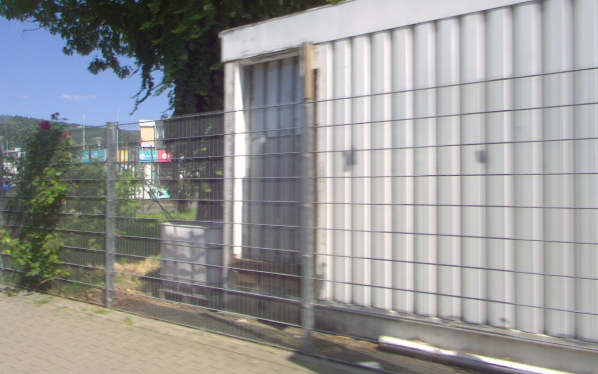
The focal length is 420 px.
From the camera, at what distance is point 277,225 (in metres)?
4.15

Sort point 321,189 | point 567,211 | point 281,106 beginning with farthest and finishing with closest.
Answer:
point 281,106 > point 321,189 > point 567,211

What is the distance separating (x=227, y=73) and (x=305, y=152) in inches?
63.1

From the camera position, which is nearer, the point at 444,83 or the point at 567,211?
the point at 567,211

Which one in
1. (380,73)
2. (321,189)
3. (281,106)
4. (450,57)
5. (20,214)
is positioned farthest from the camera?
(20,214)

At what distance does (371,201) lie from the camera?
12.2ft

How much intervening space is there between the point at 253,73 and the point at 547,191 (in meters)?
2.95

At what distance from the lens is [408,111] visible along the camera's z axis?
12.0 feet

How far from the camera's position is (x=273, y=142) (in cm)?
434

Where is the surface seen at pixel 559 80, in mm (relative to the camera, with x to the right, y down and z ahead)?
(1867, -740, 3185)

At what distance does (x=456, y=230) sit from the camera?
11.2 ft

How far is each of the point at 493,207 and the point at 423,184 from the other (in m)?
0.54

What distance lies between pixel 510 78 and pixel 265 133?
226 centimetres

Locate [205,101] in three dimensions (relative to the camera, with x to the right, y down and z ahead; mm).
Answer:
(-1657, -1450, 7274)

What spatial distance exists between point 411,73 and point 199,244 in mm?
2720

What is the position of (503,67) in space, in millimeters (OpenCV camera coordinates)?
(1556, -880, 3342)

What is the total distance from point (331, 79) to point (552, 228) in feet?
7.02

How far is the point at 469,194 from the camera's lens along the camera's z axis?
3.43 meters

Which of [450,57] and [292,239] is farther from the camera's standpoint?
[292,239]

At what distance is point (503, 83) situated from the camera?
3.33 m

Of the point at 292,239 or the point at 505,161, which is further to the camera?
the point at 292,239

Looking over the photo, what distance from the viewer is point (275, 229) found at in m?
4.38

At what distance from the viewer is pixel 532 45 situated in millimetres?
3266
